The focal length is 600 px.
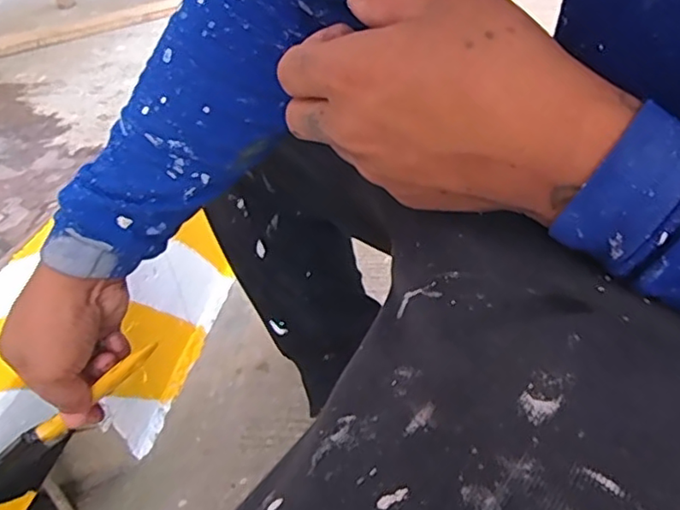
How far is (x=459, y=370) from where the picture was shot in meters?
0.152

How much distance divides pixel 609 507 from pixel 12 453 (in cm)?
48.3

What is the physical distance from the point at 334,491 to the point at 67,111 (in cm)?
114.7

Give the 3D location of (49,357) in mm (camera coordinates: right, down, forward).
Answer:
(-196, 69, 410)

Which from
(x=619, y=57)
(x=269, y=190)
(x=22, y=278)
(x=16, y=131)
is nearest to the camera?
(x=619, y=57)

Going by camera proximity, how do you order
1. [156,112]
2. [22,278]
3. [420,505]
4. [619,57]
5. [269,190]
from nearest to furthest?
[420,505]
[619,57]
[156,112]
[269,190]
[22,278]

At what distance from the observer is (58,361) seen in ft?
1.347

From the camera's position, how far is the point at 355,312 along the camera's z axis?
0.562m

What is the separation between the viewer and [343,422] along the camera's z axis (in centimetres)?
14.1

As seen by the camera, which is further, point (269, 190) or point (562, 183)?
point (269, 190)

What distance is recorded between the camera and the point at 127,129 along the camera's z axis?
15.16 inches

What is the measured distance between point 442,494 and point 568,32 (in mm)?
200

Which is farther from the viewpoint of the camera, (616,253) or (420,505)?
(616,253)

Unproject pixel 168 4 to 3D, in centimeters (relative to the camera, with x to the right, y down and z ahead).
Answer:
(-47.8, -70.1, 169.1)

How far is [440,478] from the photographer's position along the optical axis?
111 mm

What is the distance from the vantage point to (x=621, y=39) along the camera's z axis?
0.727 ft

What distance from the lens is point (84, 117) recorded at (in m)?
1.069

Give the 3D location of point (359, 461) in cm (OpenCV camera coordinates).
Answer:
(0.4, 4.2, 12.1)

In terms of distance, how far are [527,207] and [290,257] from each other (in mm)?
349

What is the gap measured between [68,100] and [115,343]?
2.812ft

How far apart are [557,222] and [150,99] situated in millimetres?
267

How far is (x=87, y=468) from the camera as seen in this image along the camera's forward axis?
69.0cm
